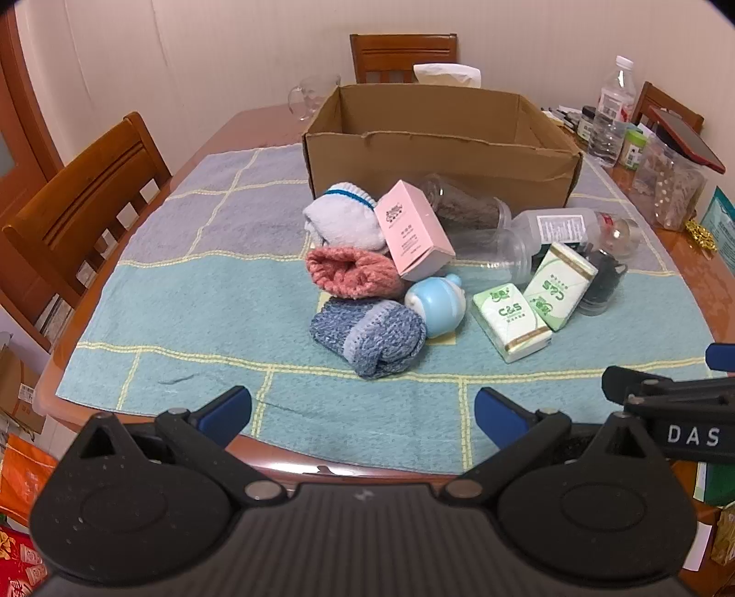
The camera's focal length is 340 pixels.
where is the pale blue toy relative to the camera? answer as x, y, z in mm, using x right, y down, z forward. (54, -3, 245)
